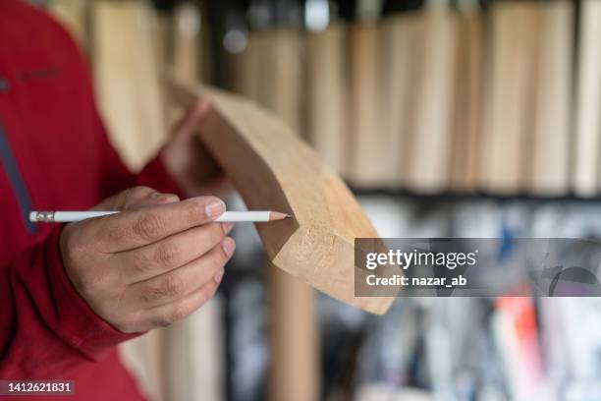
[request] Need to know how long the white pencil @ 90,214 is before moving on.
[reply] 185 mm
